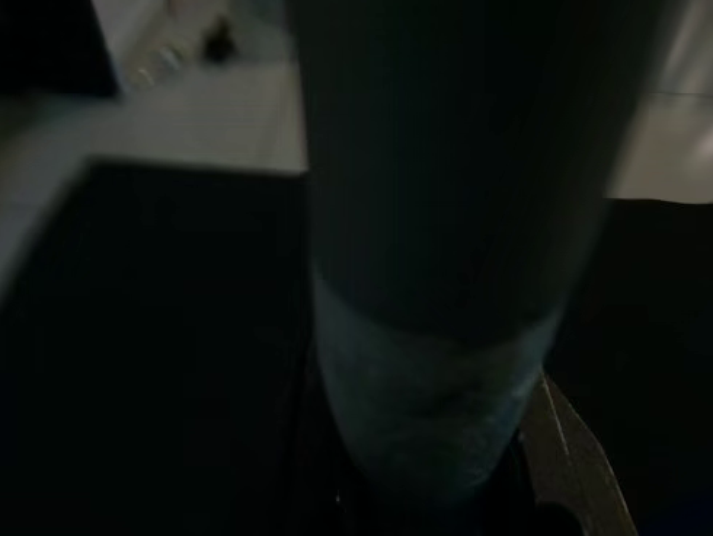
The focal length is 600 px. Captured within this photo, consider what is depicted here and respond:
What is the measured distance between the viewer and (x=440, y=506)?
69 millimetres

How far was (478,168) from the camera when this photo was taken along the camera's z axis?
0.156 ft

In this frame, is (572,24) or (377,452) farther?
(377,452)

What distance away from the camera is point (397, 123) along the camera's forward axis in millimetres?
47

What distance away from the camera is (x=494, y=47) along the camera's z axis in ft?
0.146

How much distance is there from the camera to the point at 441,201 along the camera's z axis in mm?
49

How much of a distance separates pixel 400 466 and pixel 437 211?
3.0 centimetres

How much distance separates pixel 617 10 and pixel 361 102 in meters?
0.021

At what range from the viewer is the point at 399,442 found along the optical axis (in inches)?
2.43

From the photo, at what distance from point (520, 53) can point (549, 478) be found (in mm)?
48

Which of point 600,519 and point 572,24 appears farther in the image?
point 600,519

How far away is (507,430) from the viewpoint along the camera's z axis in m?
0.065

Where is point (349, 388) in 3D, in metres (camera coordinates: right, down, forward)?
(-0.001, 0.012, 0.061)

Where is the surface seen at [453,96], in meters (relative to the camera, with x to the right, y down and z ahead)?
(0.007, -0.013, 0.046)

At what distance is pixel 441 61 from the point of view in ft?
0.148

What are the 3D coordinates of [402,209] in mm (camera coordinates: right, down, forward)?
(4, -5, 50)

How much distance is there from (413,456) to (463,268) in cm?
2.3

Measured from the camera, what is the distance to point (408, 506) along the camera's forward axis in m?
0.070
